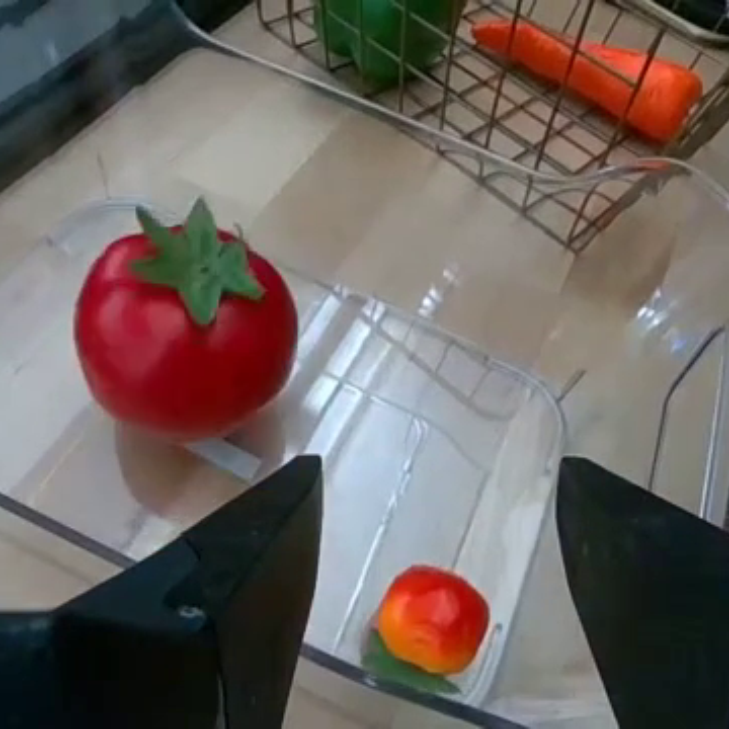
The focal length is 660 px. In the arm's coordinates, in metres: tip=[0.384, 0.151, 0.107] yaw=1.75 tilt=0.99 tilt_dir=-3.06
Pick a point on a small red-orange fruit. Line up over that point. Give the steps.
Small red-orange fruit: at (428, 620)
Going straight down, the gripper lands at: (361, 654)
Offset right in the picture ≈ 0.015 m
Offset up in the picture ≈ 0.002 m
Picture right, in the arm's axes = (cos(yaw), sin(yaw)) = (cos(1.75), sin(1.75)) = (-0.178, 0.984)
Picture up, in the arm's axes = (-sin(yaw), cos(yaw)) = (-0.984, -0.178)
Move = offset right × picture right + offset up × picture up = 0.015 × (-0.178, 0.984) + 0.002 × (-0.984, -0.178) = (-0.005, 0.014) m
New position = tip + move = (0.384, 0.151) + (-0.005, 0.014) = (0.379, 0.165) m
Length of the move = √((-0.005)² + 0.014²) = 0.015 m
Lined up to begin with (within 0.02 m)? 0.015 < 0.02, so yes
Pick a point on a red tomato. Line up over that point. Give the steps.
Red tomato: at (185, 322)
Going straight down, the gripper lands at: (361, 654)
Offset right in the picture ≈ -0.060 m
Offset up in the picture ≈ 0.070 m
Picture right, in the arm's axes = (cos(yaw), sin(yaw)) = (cos(1.75), sin(1.75)) = (-0.178, 0.984)
Picture up, in the arm's axes = (-sin(yaw), cos(yaw)) = (-0.984, -0.178)
Move = offset right × picture right + offset up × picture up = -0.060 × (-0.178, 0.984) + 0.070 × (-0.984, -0.178) = (-0.058, -0.071) m
New position = tip + move = (0.384, 0.151) + (-0.058, -0.071) = (0.326, 0.080) m
Length of the move = √((-0.058)² + (-0.071)²) = 0.092 m
Lined up to begin with (within 0.02 m)? 0.092 ≥ 0.02, so no
